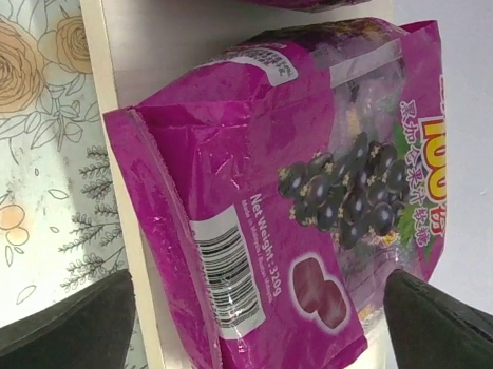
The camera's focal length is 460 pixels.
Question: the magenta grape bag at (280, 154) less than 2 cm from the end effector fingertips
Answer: no

